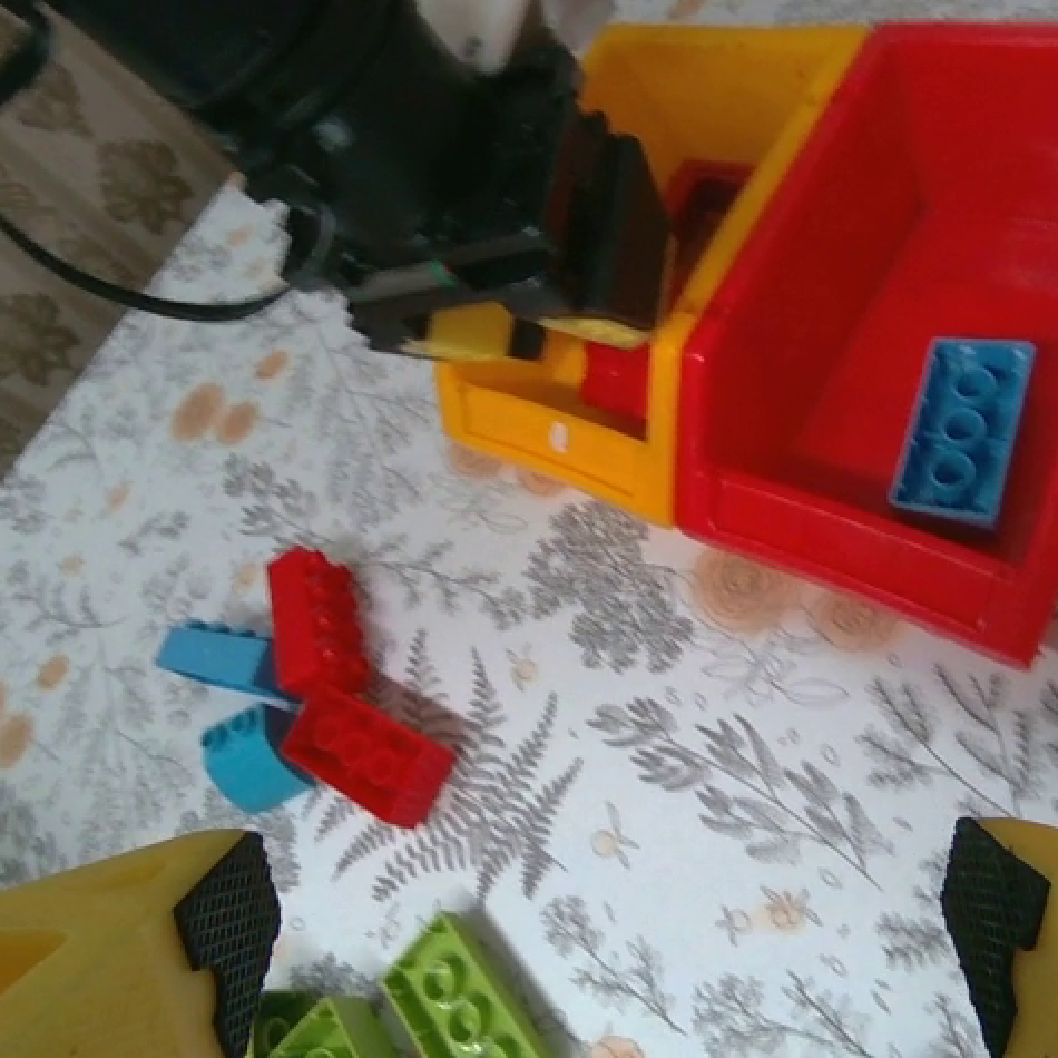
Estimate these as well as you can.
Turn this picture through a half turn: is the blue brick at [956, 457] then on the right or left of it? left
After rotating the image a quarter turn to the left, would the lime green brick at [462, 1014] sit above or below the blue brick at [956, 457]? below
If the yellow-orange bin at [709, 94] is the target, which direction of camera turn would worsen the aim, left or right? left
